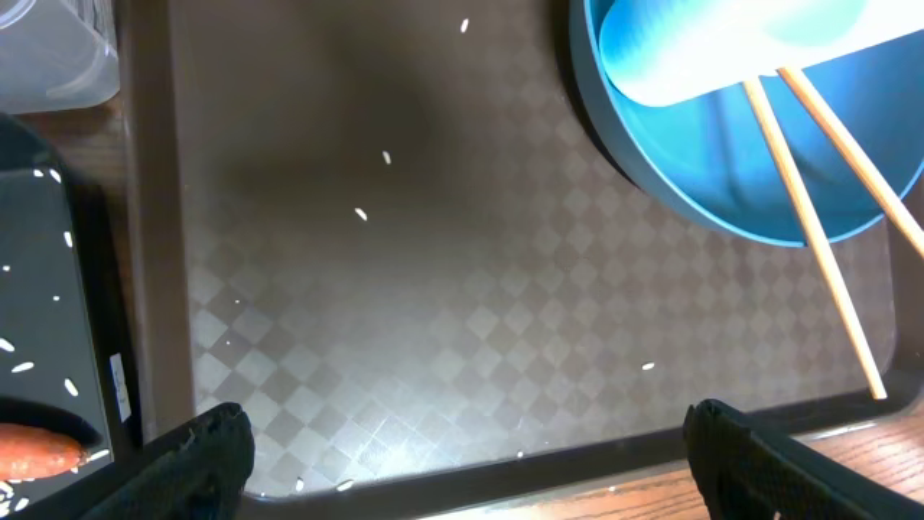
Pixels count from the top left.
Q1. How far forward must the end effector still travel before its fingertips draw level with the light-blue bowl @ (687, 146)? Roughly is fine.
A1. Close to 18 cm.

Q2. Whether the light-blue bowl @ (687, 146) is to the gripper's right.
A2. yes

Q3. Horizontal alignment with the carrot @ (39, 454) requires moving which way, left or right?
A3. Left, judging by the image.

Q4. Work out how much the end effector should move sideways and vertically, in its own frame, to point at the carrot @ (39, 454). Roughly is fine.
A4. Move the gripper 14 cm to the left and 6 cm down.

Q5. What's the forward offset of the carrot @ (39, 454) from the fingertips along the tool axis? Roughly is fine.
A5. About 4 cm, forward only.

